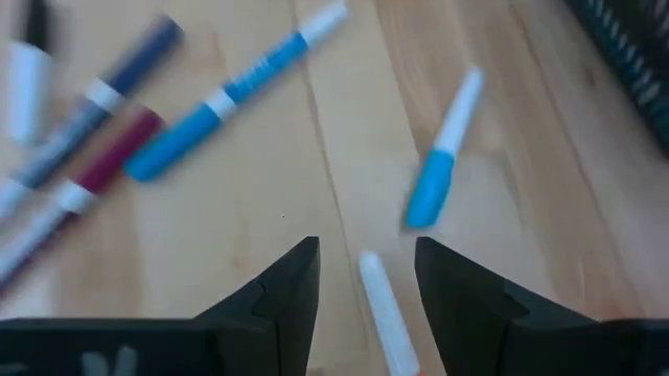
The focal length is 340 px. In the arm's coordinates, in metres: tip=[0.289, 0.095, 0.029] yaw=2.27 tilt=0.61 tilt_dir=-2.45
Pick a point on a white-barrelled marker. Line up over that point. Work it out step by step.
White-barrelled marker: pixel (386, 307)
Going straight down, the gripper lands at: (358, 254)
Error right in the image ≈ 0.011 m
Error up in the image ≈ -0.021 m
Image right, in the arm's axes = (cos(yaw), sin(yaw)) = (cos(2.27), sin(2.27)) = (-0.644, 0.765)
Image up, in the arm's axes = (-sin(yaw), cos(yaw)) = (-0.765, -0.644)
Move = error right × image right + error up × image up = 0.011 × (-0.644, 0.765) + (-0.021) × (-0.765, -0.644) = (0.009, 0.022) m
Target = tip + move = (0.289, 0.095) + (0.009, 0.022) = (0.298, 0.117) m
Distance to move = √(0.009² + 0.022²) = 0.024 m
Lined up already (within 0.02 m)? 0.024 ≥ 0.02, so no
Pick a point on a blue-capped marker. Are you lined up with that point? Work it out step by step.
Blue-capped marker: pixel (438, 168)
Going straight down, the gripper lands at: (358, 254)
Error right in the image ≈ 0.036 m
Error up in the image ≈ 0.038 m
Image right, in the arm's axes = (cos(yaw), sin(yaw)) = (cos(2.27), sin(2.27)) = (-0.644, 0.765)
Image up, in the arm's axes = (-sin(yaw), cos(yaw)) = (-0.765, -0.644)
Move = error right × image right + error up × image up = 0.036 × (-0.644, 0.765) + 0.038 × (-0.765, -0.644) = (-0.052, 0.003) m
Target = tip + move = (0.289, 0.095) + (-0.052, 0.003) = (0.237, 0.098) m
Distance to move = √((-0.052)² + 0.003²) = 0.052 m
Lined up (within 0.02 m)? 0.052 ≥ 0.02, so no
